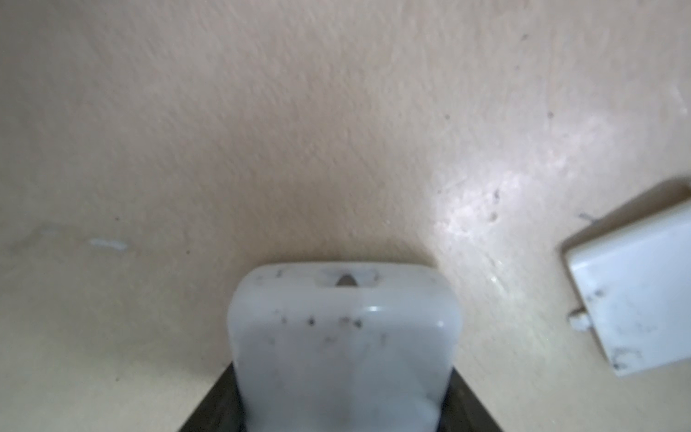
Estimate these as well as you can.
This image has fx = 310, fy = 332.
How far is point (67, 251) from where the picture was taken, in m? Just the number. 0.077
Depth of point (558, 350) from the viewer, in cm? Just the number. 9.1
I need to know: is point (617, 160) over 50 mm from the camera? Yes.
